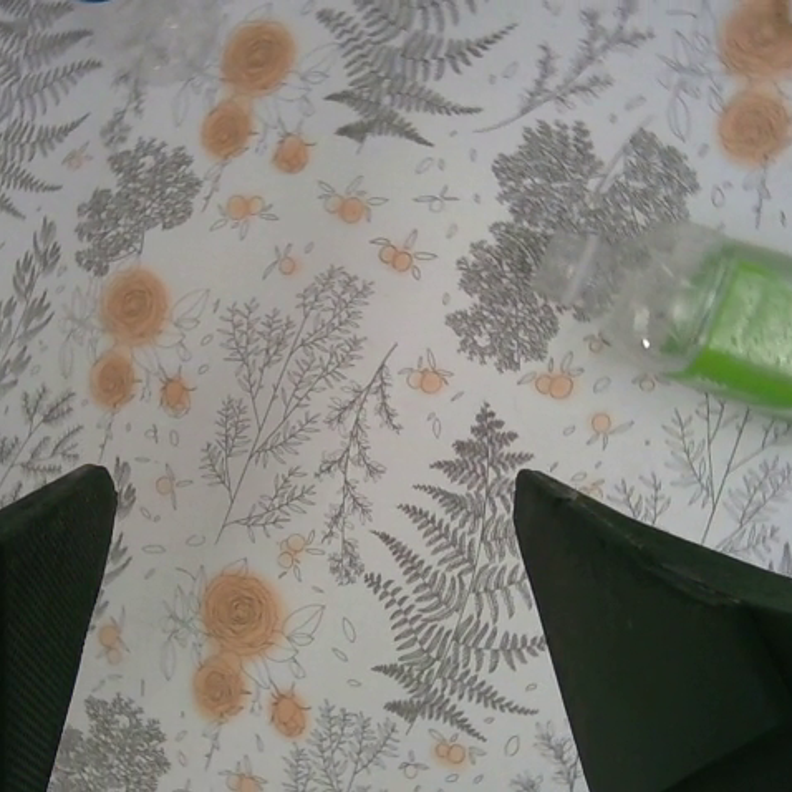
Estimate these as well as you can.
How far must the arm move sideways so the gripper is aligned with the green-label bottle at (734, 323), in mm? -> Estimate: 155 mm to the right.
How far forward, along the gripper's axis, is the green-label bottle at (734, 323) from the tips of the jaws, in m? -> Still 0.093 m.
